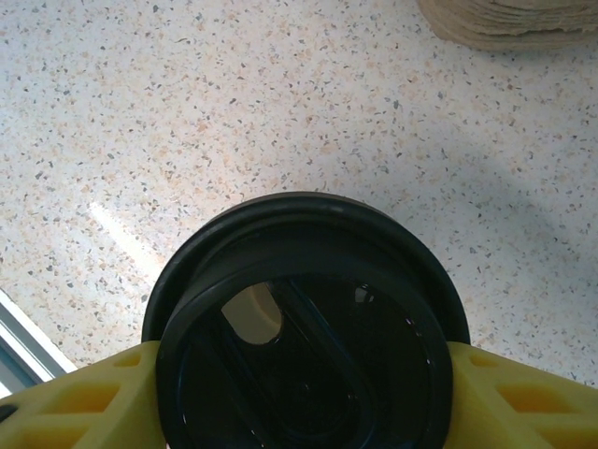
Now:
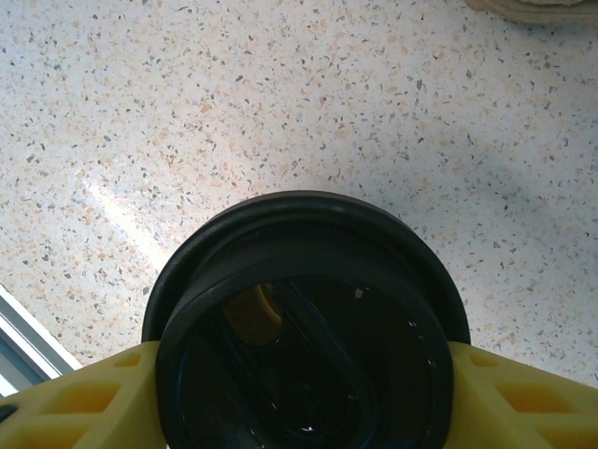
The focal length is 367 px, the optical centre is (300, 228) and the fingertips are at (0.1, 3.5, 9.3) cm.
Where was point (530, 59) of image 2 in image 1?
[494, 82]
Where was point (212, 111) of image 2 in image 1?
[208, 131]
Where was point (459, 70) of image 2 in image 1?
[431, 92]
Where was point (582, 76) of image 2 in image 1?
[541, 96]
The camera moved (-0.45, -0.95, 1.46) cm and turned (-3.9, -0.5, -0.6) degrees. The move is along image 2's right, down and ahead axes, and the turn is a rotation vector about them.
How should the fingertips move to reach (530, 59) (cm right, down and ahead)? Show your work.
Match in image 1: (494, 82)
Lens distortion: small
Without the rotation = (494, 82) rotated by (3.9, 0.5, 0.6) degrees = (506, 54)
Shift in x = 506 - 530 = -24 px
Pixels from centre = 506 - 300 = 206 px
Depth = (focal length * move right - pixels from centre * move ahead) / shift = (367 * (-0.45) - 206 * 1.46) / (-24) = (-165.15 - 300.76) / (-24) = -465.91 / (-24) = 19.4 cm
Right of the camera ≈ 12.3 cm
Down from the camera ≈ -9.0 cm
Offset = (right, down, depth) - fingertips = (12.3, -9.0, 19.4) - (0.1, 3.5, 9.3) = (12.2, -12.5, 10.1) cm
Would the fingertips close on that exact spot? no
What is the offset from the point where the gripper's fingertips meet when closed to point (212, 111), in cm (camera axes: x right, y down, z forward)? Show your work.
Match in image 1: (208, 131)
Lens distortion: small
Without the rotation = (208, 131) rotated by (3.9, 0.5, 0.6) degrees = (211, 103)
Shift in y = 103 - 111 = -8 px, too small to triangulate
Estimated depth ≈ 20.1 cm
Right of the camera = (x - centre x) * depth / focal length = (212 - 300) * 20.1 / 367 = -4.8 cm
Down from the camera = (y - centre y) * depth / focal length = (111 - 228) * 20.1 / 367 = -6.4 cm
Offset = (right, down, depth) - fingertips = (-4.8, -6.4, 20.1) - (0.1, 3.5, 9.3) = (-4.9, -9.9, 10.8) cm
Would the fingertips close on that exact spot? no
